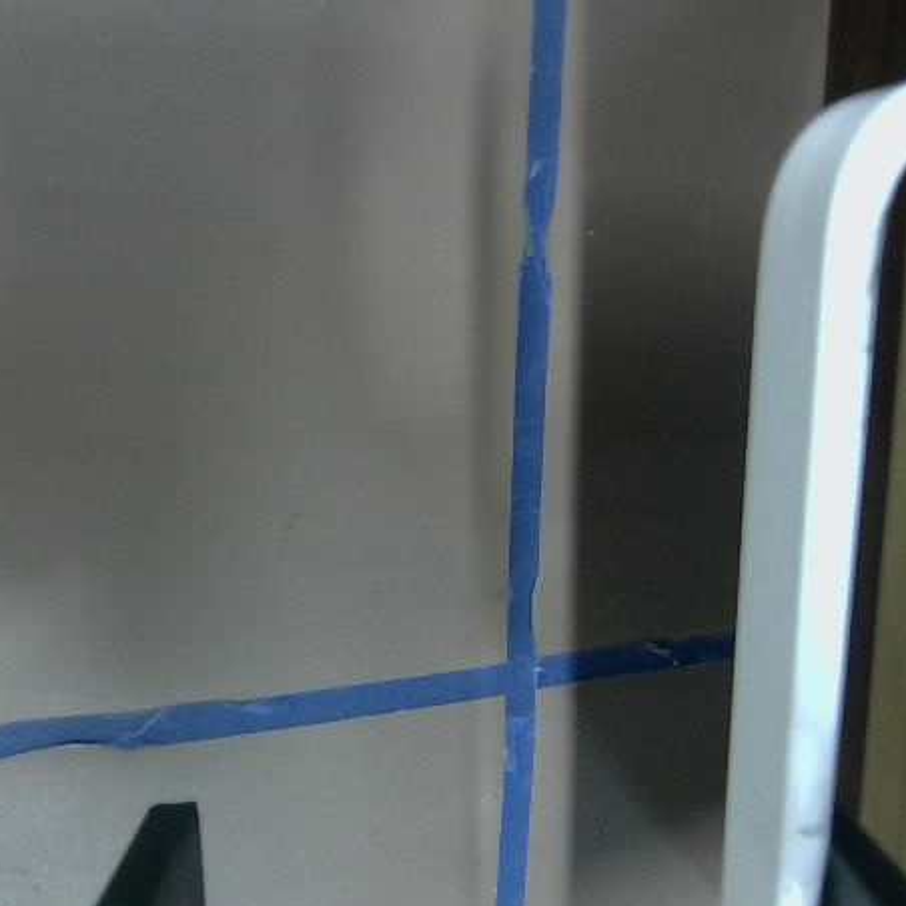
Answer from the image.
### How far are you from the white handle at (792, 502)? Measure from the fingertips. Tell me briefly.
The separation between the fingertips and the white handle at (792, 502) measures 7 centimetres.

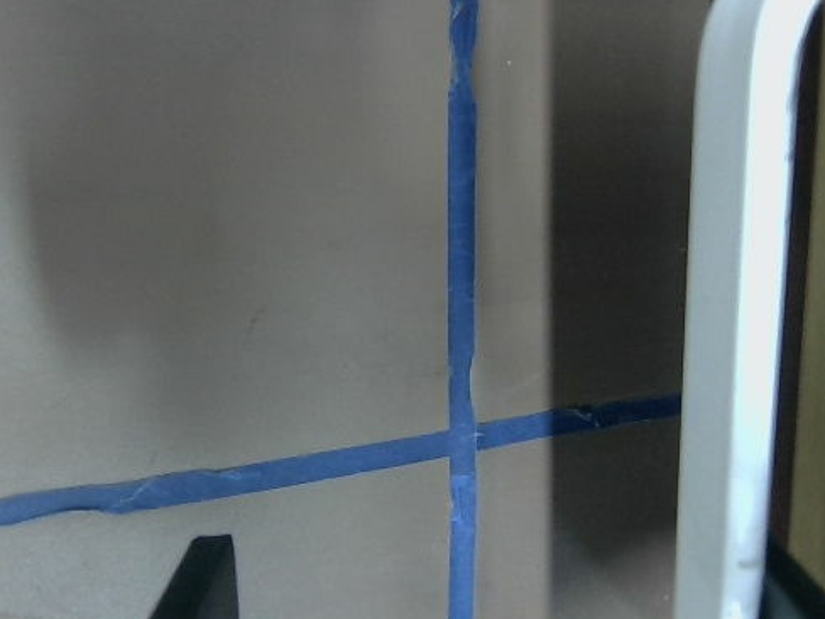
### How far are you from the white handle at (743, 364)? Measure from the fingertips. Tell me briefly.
The separation between the fingertips and the white handle at (743, 364) measures 7 centimetres.

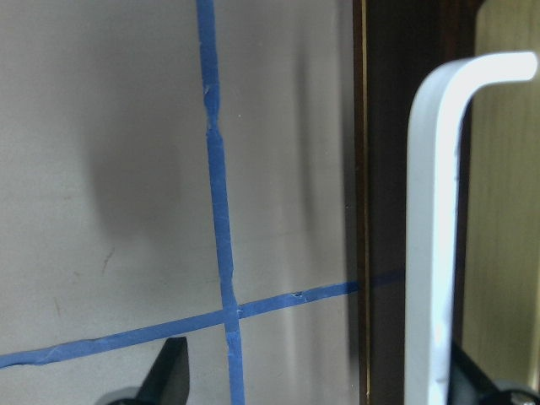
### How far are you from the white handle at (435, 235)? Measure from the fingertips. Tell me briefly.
The separation between the fingertips and the white handle at (435, 235) measures 7 centimetres.

